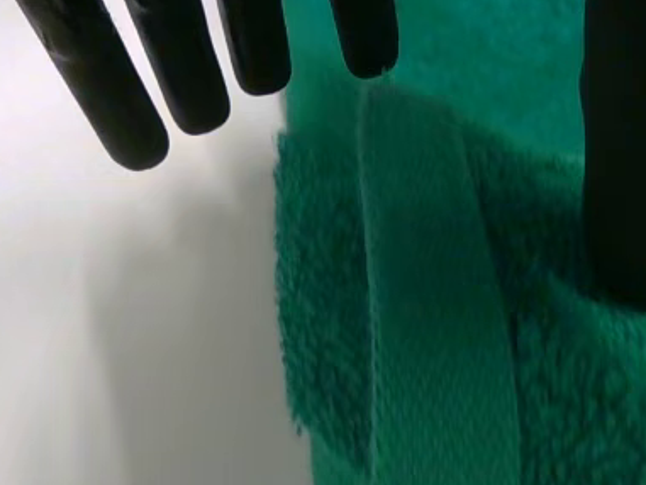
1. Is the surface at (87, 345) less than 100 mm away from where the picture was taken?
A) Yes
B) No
B) No
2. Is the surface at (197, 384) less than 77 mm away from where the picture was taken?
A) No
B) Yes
A) No
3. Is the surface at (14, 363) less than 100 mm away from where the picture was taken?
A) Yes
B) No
B) No
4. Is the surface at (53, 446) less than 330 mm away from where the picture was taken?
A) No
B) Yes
B) Yes
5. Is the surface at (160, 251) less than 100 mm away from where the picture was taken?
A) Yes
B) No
B) No
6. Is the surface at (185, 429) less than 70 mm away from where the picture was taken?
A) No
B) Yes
A) No
